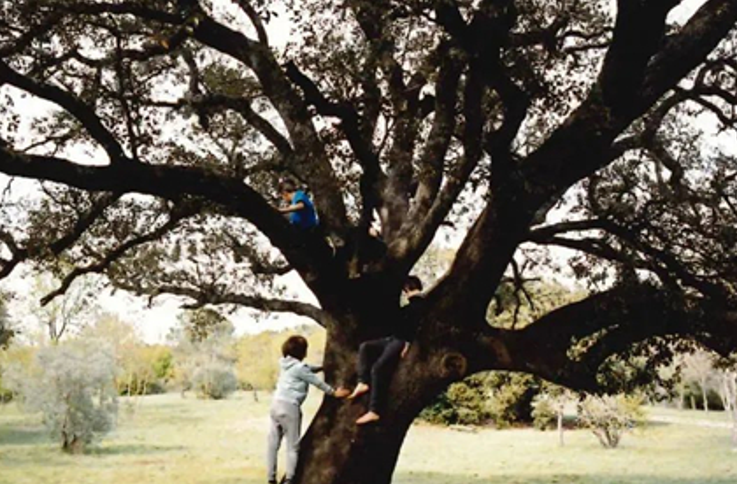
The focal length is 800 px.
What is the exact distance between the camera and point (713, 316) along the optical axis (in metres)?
8.37

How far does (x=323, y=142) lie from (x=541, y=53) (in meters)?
3.04

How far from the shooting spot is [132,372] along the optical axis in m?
47.6

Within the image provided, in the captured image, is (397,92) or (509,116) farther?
(397,92)

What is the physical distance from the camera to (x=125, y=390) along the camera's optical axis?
51.8 m

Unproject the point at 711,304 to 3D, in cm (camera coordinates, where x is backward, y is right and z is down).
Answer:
(-850, 360, 65)

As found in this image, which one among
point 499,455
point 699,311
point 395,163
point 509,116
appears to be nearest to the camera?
point 509,116

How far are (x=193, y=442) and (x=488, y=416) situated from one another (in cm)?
1177

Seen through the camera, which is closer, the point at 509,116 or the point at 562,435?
the point at 509,116

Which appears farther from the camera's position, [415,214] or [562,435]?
[562,435]

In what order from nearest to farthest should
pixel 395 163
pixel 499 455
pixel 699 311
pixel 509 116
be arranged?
1. pixel 509 116
2. pixel 699 311
3. pixel 395 163
4. pixel 499 455

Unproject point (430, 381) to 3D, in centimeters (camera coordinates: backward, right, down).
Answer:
(-822, 64, 143)

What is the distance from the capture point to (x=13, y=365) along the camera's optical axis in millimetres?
25210

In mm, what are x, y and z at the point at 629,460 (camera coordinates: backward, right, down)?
(-24187, 7777, 6524)

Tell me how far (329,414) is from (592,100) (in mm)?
4135

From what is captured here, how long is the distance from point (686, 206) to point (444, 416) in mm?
22244

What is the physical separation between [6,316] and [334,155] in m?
18.6

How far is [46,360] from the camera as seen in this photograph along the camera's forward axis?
933 inches

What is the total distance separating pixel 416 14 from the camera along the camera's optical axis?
6.67 m

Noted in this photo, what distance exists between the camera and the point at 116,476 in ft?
66.5

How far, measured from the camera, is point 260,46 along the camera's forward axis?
9.41m

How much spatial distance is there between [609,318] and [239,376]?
42691mm

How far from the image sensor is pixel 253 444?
28.6 m
